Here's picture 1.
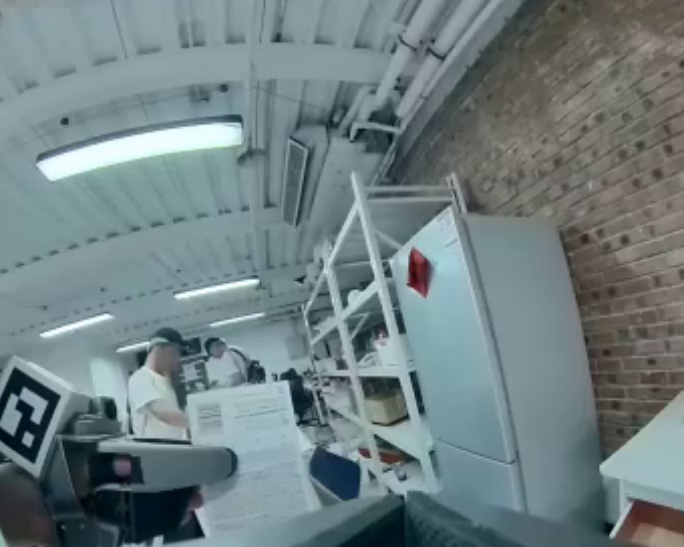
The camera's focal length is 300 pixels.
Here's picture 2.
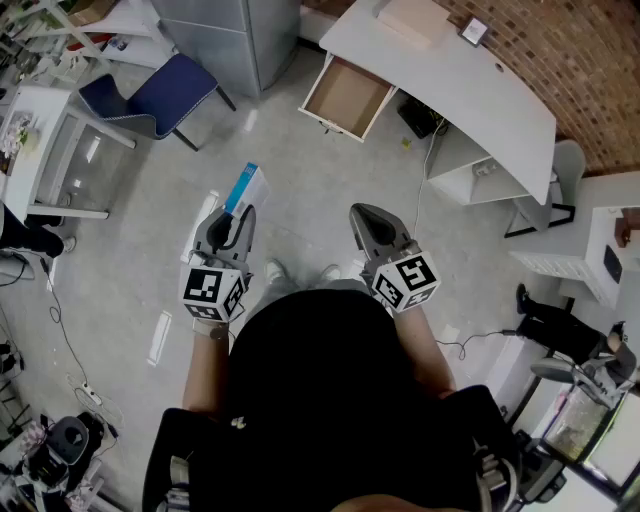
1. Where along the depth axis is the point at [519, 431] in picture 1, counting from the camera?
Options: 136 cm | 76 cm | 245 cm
76 cm
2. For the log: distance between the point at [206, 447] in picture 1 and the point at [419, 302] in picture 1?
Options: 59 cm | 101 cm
101 cm
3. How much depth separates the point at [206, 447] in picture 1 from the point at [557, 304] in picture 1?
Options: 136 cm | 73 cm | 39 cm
73 cm
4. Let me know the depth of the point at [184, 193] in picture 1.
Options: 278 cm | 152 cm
278 cm
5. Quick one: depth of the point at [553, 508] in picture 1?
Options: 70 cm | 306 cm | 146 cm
70 cm
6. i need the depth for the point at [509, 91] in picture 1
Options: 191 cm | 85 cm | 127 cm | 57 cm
127 cm
